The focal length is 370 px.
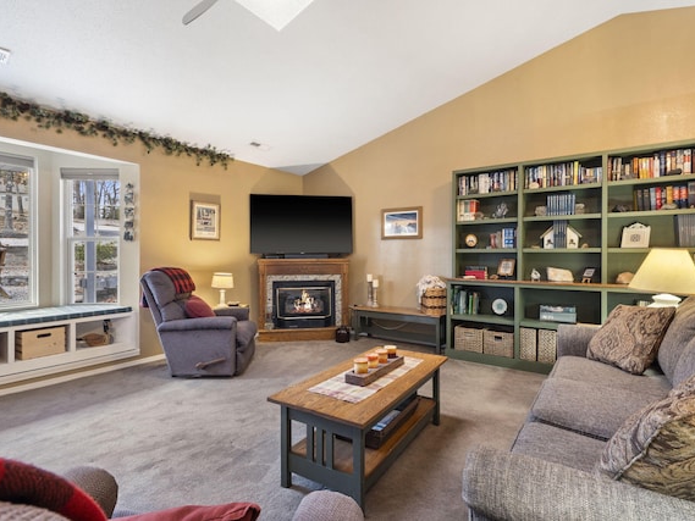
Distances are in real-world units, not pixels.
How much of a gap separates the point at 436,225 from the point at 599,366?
2783 millimetres

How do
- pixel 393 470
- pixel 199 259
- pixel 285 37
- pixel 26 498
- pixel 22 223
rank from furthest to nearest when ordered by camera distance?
pixel 199 259
pixel 22 223
pixel 285 37
pixel 393 470
pixel 26 498

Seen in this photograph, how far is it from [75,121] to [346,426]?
12.6ft

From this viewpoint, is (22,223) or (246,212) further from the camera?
(246,212)

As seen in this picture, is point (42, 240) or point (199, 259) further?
point (199, 259)

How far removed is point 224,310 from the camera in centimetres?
434

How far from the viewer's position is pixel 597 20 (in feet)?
12.2

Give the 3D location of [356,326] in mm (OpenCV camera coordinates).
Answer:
(121, 910, 5078)

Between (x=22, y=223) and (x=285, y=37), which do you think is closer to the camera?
(x=285, y=37)

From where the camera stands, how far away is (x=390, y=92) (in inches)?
166

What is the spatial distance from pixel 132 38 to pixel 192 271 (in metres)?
2.61

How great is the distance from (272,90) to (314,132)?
103cm

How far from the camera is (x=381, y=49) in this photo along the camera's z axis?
347cm

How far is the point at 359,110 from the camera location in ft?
14.7

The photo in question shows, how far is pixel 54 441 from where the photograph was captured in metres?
2.34

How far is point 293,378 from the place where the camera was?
3509 millimetres

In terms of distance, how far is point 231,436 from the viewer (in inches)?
94.5

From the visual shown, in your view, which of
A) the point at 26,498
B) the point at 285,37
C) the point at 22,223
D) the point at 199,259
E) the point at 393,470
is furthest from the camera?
the point at 199,259

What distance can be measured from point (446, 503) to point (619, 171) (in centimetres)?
340

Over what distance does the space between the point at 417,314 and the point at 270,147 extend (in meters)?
2.88

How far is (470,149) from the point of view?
15.0 feet

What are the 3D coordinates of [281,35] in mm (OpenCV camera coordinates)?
(-549, -1877, 3080)

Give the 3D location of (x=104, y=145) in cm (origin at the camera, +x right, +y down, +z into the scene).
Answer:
(-251, -119, 382)
